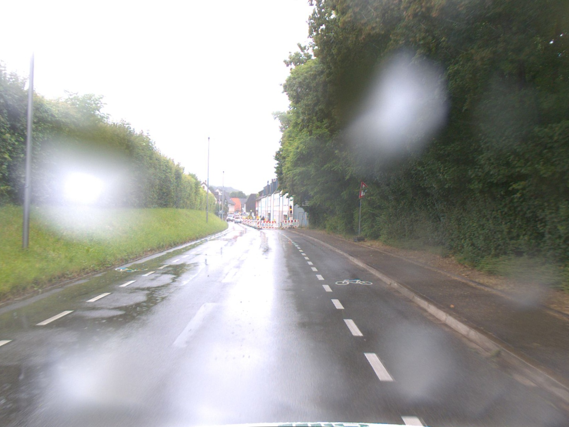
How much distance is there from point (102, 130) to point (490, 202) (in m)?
16.5

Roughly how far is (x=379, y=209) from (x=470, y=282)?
1799cm

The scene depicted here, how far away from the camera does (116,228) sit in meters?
21.5

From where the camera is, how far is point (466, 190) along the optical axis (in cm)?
1454

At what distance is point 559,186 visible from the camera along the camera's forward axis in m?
10.5

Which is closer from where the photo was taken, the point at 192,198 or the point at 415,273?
the point at 415,273

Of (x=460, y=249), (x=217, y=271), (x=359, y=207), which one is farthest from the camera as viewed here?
(x=359, y=207)

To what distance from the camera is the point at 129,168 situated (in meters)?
31.7

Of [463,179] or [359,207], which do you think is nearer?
[463,179]

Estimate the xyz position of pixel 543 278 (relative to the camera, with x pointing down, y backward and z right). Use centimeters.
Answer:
(109, -1014, 461)

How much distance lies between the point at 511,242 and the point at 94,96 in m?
17.5

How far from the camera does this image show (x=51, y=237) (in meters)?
15.6

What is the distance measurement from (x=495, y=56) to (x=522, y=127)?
2024 millimetres

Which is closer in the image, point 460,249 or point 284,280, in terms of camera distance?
point 284,280

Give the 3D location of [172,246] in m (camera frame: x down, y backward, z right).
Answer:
(1.38, -25.21, -4.91)

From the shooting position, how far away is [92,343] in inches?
257

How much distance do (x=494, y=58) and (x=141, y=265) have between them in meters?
14.3

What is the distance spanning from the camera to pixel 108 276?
610 inches

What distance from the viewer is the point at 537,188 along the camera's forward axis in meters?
10.4

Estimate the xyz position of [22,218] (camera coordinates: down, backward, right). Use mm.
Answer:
(128, -15680, -7113)

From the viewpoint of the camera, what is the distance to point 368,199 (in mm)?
28567

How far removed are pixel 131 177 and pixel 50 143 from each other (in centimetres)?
1185

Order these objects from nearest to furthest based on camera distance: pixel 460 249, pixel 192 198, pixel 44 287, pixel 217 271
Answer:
pixel 44 287, pixel 217 271, pixel 460 249, pixel 192 198
